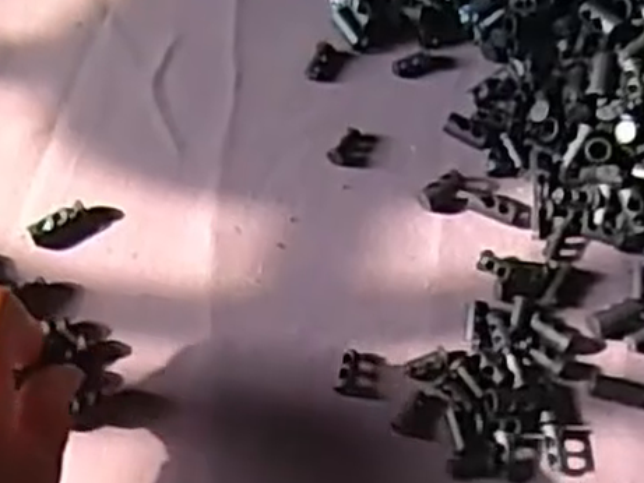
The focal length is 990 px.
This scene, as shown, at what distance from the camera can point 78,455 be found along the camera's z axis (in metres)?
0.34

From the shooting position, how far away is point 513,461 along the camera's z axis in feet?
1.15

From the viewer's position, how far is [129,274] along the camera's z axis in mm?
378

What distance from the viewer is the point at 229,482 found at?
34.5cm

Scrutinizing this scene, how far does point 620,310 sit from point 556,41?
0.11 m

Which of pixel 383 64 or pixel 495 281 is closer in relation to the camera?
pixel 495 281

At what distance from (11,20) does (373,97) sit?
16.3 centimetres

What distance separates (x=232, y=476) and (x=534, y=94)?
0.628 feet

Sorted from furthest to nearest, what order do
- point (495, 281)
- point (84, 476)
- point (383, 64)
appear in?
point (383, 64)
point (495, 281)
point (84, 476)

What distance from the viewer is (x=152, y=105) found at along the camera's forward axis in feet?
1.35

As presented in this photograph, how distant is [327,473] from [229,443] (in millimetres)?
36

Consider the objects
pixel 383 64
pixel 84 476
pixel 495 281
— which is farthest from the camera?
pixel 383 64

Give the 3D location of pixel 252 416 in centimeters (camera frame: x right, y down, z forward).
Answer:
(-2.5, 6.3, 35.6)

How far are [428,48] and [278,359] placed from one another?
0.15 meters

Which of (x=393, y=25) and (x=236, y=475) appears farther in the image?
(x=393, y=25)

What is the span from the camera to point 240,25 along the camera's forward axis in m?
0.43

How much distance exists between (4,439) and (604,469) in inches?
8.11

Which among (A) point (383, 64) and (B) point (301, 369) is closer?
(B) point (301, 369)

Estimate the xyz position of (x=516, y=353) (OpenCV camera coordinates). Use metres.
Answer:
(0.069, 0.040, 0.365)

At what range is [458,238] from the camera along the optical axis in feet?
1.27

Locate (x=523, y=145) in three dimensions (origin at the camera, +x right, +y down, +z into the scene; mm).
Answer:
(78, -37, 401)

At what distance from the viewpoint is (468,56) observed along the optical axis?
425 millimetres

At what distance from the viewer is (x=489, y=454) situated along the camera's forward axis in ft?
1.15
